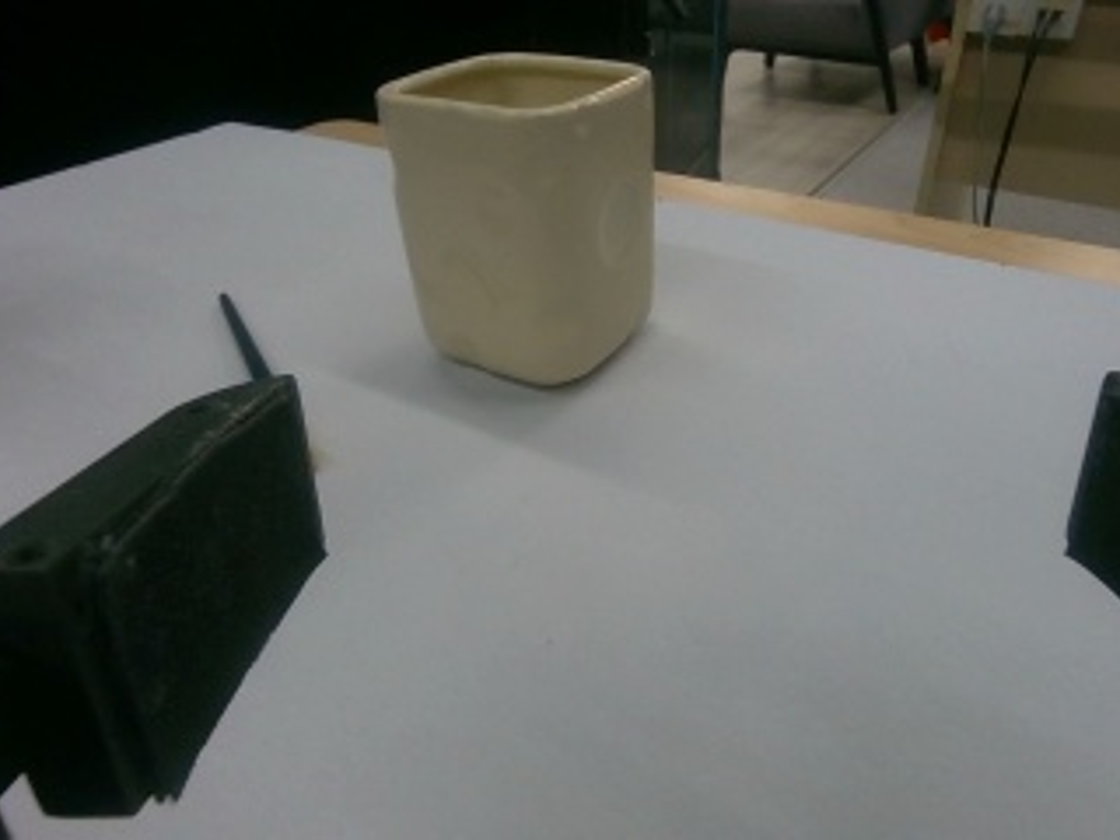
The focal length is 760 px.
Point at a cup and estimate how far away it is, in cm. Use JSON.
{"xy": [523, 211], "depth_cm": 25.7}
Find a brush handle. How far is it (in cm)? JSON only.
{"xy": [246, 341], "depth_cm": 33.3}
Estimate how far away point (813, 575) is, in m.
0.226
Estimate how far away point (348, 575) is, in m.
0.230
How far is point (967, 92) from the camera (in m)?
1.406
